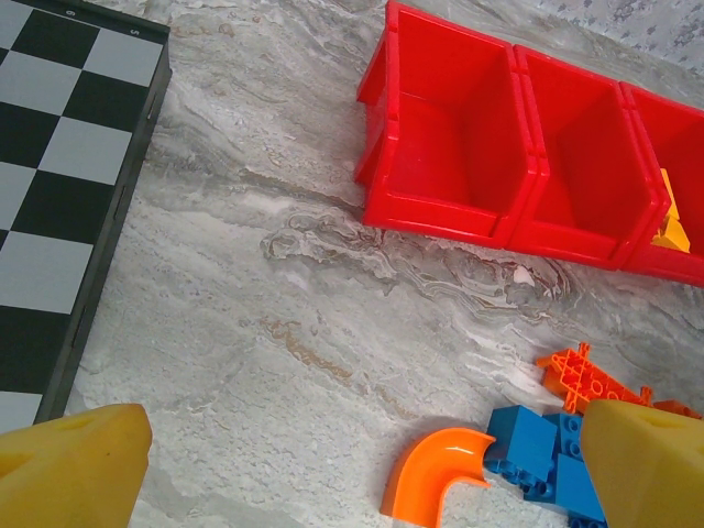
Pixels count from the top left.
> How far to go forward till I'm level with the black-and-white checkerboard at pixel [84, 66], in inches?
I'd say 9.2 inches.
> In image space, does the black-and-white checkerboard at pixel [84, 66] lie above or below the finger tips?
The black-and-white checkerboard at pixel [84, 66] appears above the finger tips in the photo.
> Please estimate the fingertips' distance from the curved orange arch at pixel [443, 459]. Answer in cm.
My estimate: 21.6 centimeters.
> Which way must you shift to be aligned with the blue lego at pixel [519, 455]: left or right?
Pretty sure it's right.
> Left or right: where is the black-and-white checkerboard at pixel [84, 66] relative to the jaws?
Left, as far as I can tell.
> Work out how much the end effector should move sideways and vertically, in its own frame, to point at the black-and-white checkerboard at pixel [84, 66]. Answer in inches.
Shift 7.1 inches to the left and 2.7 inches up.
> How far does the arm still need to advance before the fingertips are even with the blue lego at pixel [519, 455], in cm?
Approximately 12.9 centimeters.
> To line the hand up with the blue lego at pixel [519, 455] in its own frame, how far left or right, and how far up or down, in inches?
To center the blue lego at pixel [519, 455] on the tool axis, the gripper moves 4.0 inches to the right and 6.3 inches down.
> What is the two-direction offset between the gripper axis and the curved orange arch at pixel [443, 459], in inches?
The in-plane displacement from the gripper axis to the curved orange arch at pixel [443, 459] amounts to 2.1 inches to the right and 6.4 inches down.
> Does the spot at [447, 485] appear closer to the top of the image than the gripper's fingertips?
No.
